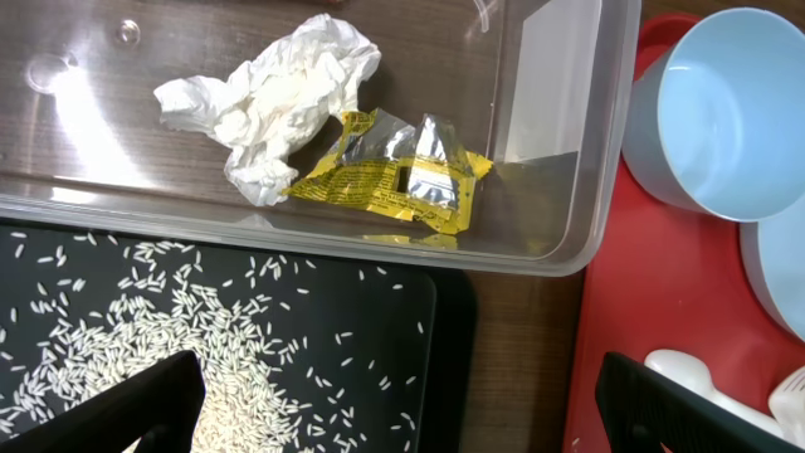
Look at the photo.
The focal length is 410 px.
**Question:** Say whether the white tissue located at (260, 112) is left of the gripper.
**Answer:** yes

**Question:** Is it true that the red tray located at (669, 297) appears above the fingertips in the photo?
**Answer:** yes

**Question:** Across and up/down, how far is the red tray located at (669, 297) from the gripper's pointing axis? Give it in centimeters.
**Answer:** 18.1 centimeters to the right, then 9.1 centimeters down

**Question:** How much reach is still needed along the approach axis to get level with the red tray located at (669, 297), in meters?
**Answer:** approximately 0.156 meters

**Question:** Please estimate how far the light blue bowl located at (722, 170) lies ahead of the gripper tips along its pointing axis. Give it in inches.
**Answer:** approximately 7.7 inches

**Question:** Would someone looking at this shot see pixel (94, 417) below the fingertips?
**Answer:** yes

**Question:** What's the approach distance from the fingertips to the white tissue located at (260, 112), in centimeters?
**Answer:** approximately 12.6 centimeters

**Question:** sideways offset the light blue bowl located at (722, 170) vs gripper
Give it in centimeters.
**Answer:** 21.9 centimeters to the right

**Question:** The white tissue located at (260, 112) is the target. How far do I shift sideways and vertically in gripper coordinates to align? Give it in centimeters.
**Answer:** 6.7 centimeters to the left, then 3.6 centimeters up

